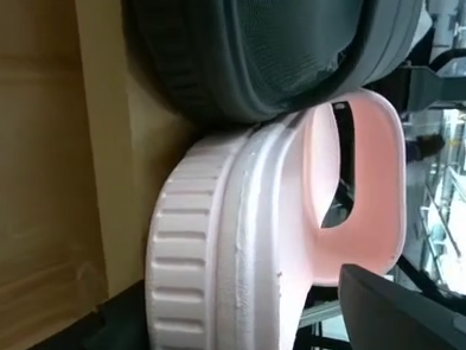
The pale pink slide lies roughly 1.5 inches from the fingertips.
